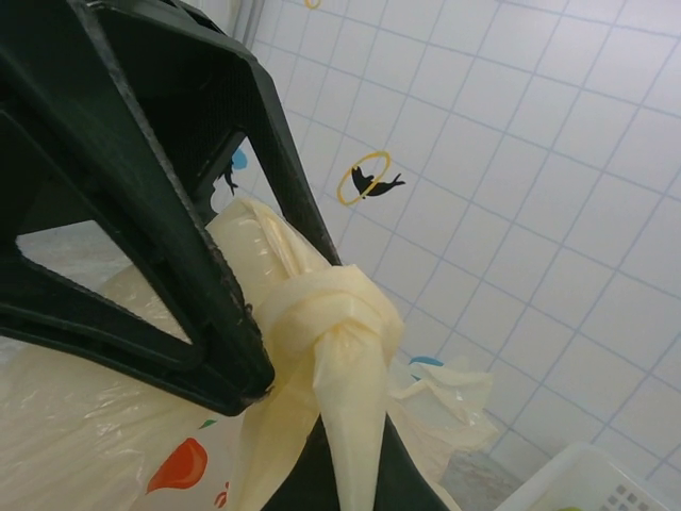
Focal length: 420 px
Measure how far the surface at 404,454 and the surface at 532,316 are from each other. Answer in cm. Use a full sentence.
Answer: The direct distance between the surface at 404,454 and the surface at 532,316 works out to 50.6 cm.
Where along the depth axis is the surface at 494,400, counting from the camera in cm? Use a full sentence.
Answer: From the lens, the surface at 494,400 is about 54.8 cm away.
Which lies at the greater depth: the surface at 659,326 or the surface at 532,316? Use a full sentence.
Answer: Of the surface at 659,326 and the surface at 532,316, the one with the larger depth is the surface at 532,316.
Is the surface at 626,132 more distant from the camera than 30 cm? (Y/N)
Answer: Y
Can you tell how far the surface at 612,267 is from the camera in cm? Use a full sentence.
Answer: The surface at 612,267 is at a depth of 46.4 cm.
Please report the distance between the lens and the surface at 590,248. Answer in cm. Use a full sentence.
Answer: The depth of the surface at 590,248 is 47.5 cm.
